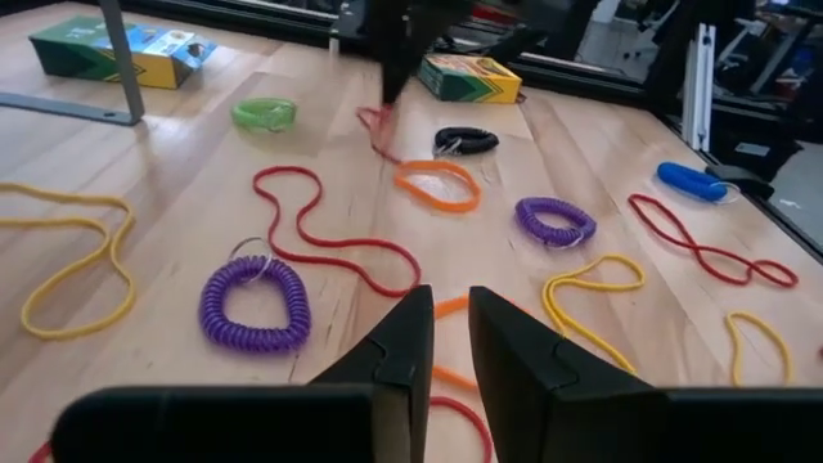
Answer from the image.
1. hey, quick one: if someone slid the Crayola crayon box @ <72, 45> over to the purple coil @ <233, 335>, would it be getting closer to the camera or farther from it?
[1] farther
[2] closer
2
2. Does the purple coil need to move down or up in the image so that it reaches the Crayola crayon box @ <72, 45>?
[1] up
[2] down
1
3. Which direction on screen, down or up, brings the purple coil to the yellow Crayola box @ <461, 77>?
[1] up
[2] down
1
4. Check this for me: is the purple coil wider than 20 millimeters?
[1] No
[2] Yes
2
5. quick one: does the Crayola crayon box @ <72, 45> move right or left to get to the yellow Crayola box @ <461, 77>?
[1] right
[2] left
1
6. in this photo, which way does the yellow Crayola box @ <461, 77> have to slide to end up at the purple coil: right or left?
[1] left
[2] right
1
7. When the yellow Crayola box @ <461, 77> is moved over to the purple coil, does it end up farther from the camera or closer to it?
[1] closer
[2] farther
1
